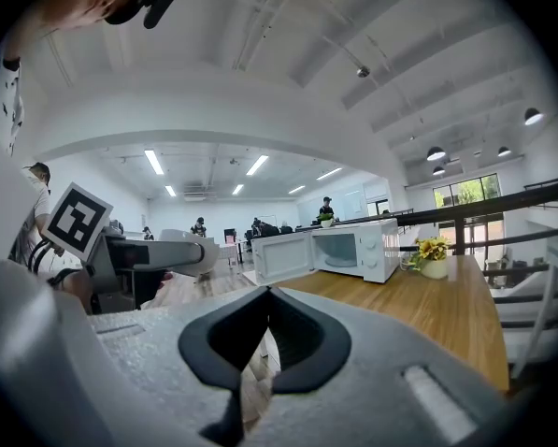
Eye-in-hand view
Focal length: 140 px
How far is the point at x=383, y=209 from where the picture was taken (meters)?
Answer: 4.429 m or so.
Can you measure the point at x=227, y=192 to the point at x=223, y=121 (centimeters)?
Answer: My estimate is 417.9 cm.
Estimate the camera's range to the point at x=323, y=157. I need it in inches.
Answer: It's about 90.6 in away.
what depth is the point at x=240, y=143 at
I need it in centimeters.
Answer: Roughly 160.2 cm.
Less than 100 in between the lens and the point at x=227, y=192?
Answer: No.
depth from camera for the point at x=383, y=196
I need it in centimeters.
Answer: Approximately 431.5 cm.
